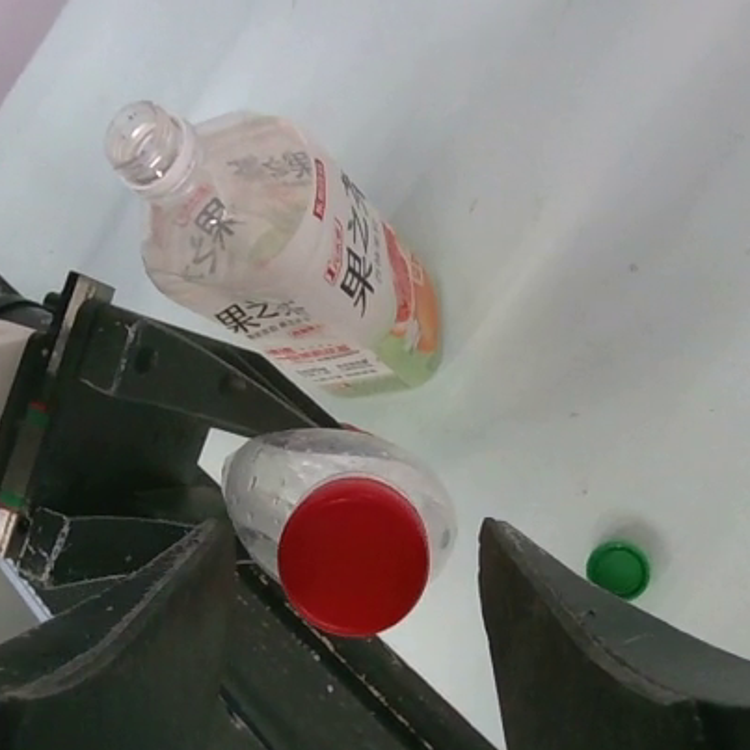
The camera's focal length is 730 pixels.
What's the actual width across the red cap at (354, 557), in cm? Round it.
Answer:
3 centimetres.
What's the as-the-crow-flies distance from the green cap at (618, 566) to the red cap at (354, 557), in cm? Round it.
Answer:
25 centimetres.
